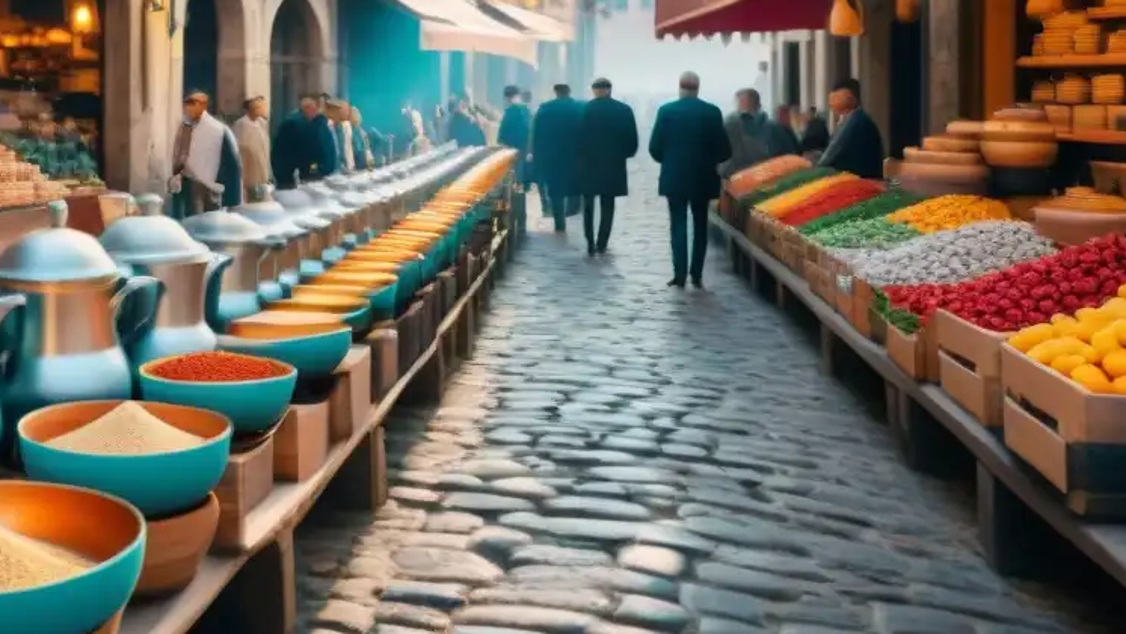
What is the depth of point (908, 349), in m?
5.598
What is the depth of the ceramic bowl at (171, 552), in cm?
273.2
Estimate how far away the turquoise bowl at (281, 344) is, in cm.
401.6
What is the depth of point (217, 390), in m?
3.299
